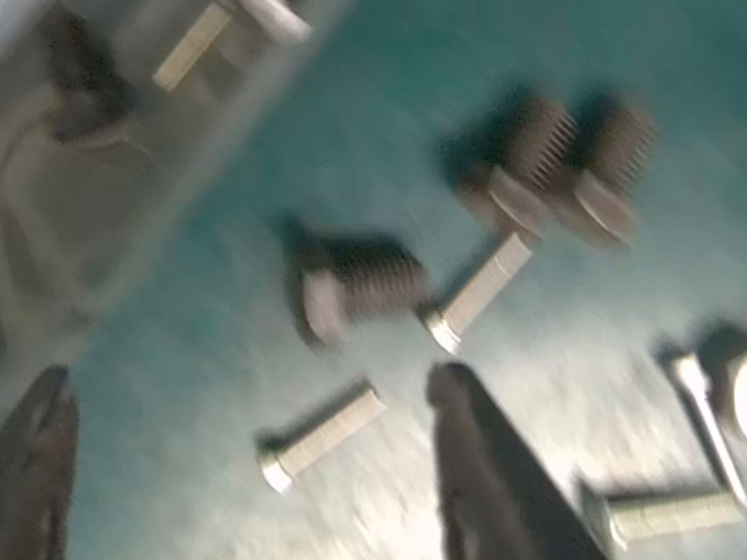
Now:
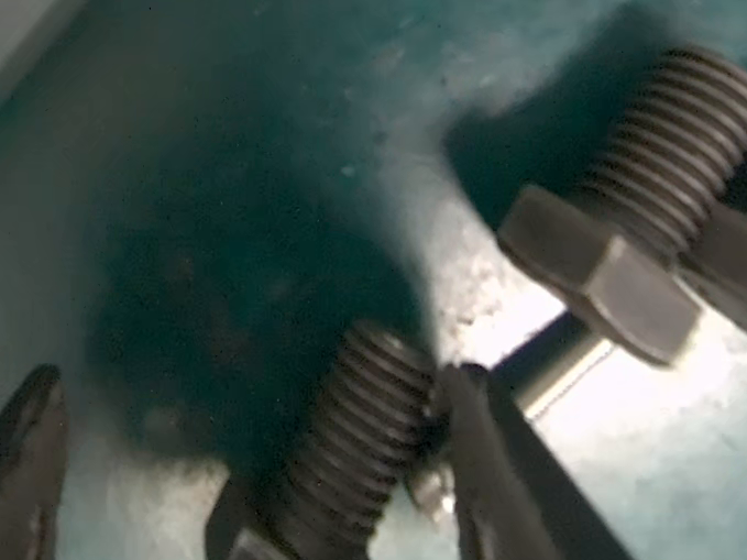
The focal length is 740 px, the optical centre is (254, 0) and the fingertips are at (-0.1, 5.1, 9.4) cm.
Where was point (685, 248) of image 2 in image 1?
[539, 184]
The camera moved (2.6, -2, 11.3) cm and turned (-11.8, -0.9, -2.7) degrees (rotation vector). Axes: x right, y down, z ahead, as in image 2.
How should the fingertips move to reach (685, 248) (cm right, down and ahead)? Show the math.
In image 1: (539, 184)
Lens distortion: small
Corrected for the turn = (539, 184) rotated by (11.8, 0.9, 2.7) degrees = (538, 42)
Shift in y = 42 - 248 = -206 px
Pixels from centre = 42 - 0 = 42 px
Depth = (focal length * move down - pixels from centre * move ahead) / shift = (740 * (-2) - 42 * 11.3) / (-206) = (-1480 - 474.6) / (-206) = -1954.6 / (-206) = 9.5 cm
Right of the camera ≈ 5.6 cm
Down from the camera ≈ 3.0 cm
From the fingertips = (right, down, depth) - fingertips = (5.6, 3.0, 9.5) - (-0.1, 5.1, 9.4) = (5.7, -2.1, 0.1) cm
Is that point where the fingertips would close? no
